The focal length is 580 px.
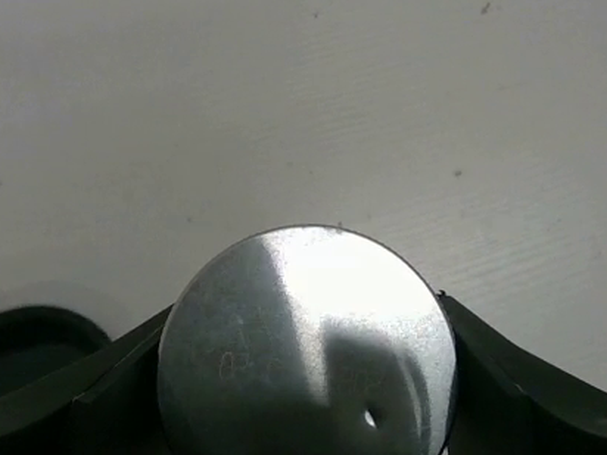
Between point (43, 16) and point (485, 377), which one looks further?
point (43, 16)

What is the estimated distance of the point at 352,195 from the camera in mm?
272

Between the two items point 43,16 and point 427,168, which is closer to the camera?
point 427,168

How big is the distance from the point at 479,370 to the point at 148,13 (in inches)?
10.48

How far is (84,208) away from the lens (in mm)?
277

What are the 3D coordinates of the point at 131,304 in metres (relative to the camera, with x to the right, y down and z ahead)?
(-0.077, 0.035, 0.265)

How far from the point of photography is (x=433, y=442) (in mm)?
96

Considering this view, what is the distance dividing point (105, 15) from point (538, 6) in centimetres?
22.2

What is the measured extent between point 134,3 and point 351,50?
4.48 inches

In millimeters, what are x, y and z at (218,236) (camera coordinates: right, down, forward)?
(-39, 4, 271)

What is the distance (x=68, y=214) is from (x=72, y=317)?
5.7cm

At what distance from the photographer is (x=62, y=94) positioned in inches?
11.47

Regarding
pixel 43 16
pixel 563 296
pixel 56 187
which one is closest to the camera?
pixel 563 296

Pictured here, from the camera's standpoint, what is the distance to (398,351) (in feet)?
0.326

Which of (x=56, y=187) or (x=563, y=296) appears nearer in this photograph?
(x=563, y=296)

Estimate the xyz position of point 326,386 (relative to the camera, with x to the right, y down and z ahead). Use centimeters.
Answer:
(0.4, 2.7, 9.8)

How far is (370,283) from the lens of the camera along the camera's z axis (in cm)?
10.3

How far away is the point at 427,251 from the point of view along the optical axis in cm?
26.4

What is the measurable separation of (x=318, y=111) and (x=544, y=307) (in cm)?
14.0

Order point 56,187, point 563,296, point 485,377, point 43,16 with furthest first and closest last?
point 43,16, point 56,187, point 563,296, point 485,377

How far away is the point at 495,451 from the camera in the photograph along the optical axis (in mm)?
88

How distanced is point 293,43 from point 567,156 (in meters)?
0.145

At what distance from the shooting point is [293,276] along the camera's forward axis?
0.103 meters
